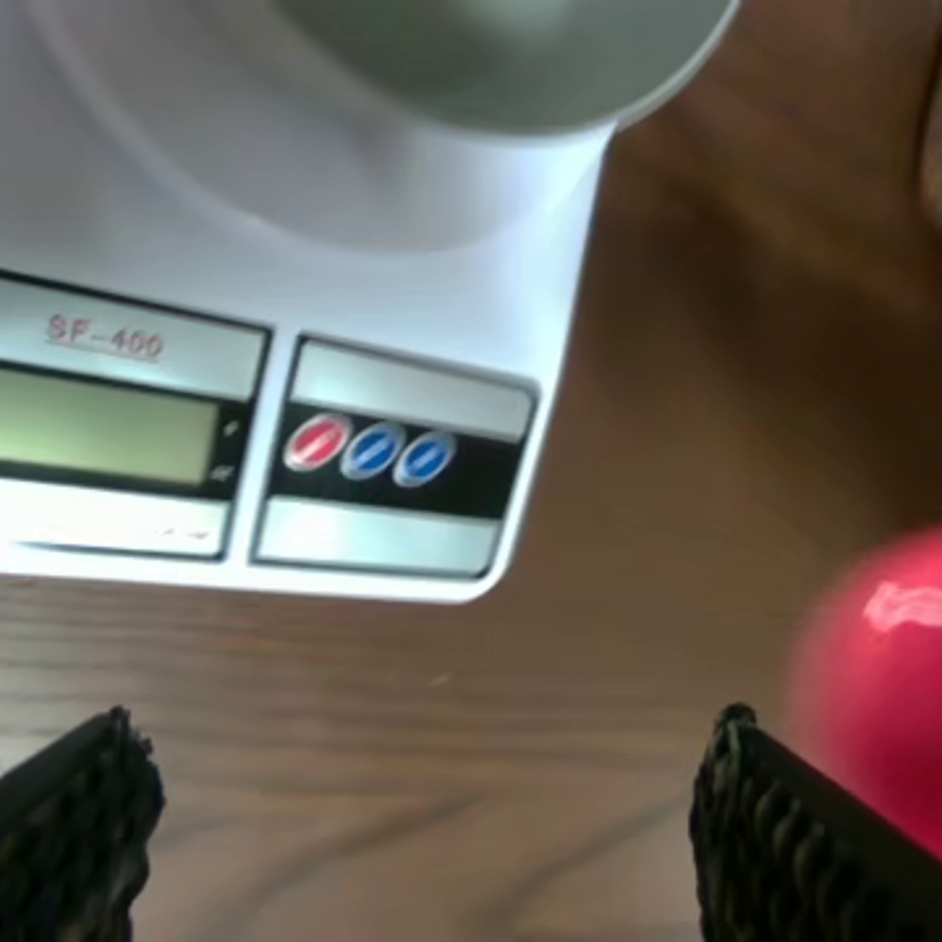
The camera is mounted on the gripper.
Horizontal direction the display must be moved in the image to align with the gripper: right.
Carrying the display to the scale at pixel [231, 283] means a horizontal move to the right in the frame.
